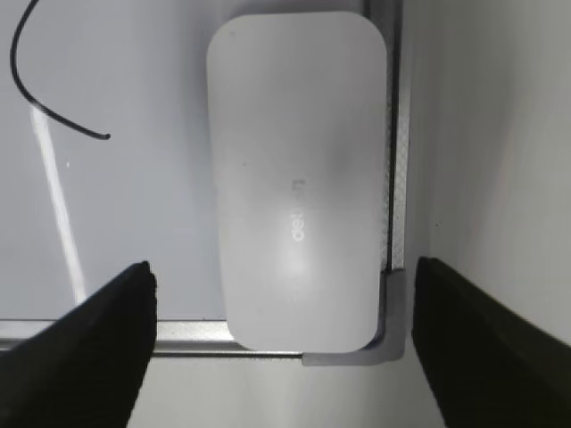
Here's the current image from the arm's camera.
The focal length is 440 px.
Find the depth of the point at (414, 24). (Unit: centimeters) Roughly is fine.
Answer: ~17 centimeters
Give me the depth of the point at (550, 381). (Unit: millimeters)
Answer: ~66 millimeters
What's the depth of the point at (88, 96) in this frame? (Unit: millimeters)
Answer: ~184 millimeters
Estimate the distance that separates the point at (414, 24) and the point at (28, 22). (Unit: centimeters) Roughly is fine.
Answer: ~15 centimeters
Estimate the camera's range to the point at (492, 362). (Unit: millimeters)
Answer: ~80 millimeters
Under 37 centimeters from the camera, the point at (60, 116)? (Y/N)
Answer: Y
